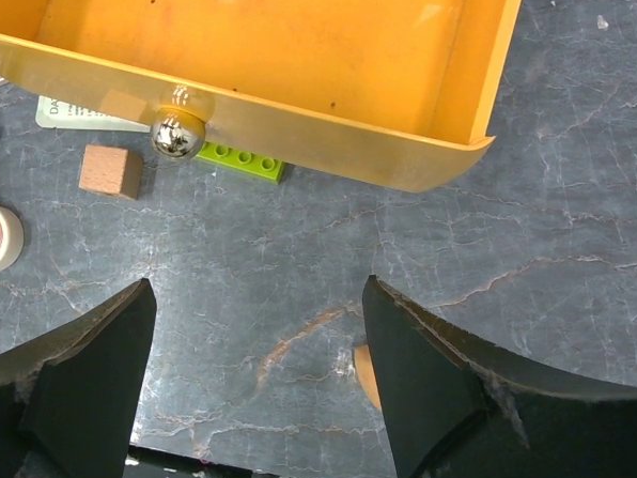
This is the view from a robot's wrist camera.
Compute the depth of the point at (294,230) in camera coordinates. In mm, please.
314 mm
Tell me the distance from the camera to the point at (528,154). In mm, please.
320 mm
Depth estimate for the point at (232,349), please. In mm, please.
308 mm
